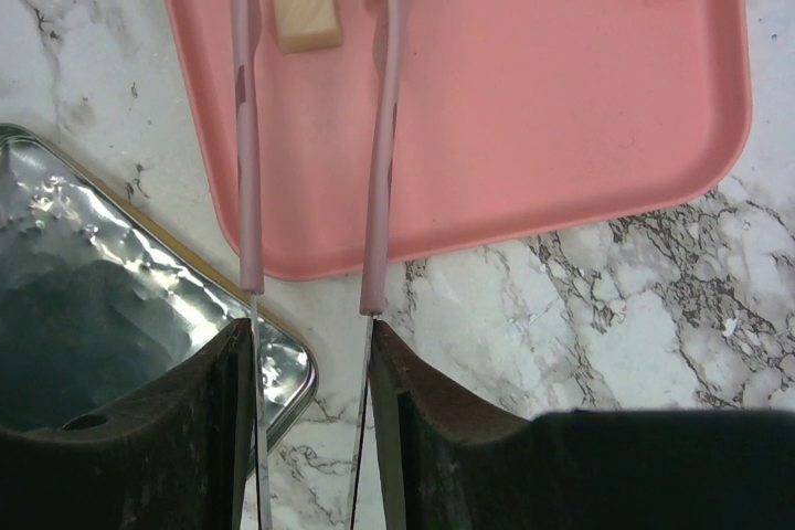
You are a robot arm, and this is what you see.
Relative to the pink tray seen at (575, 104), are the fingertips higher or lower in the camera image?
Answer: Lower.
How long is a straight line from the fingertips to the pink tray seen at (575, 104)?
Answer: Approx. 14.9 cm.
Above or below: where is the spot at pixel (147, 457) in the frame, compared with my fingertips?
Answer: Below.
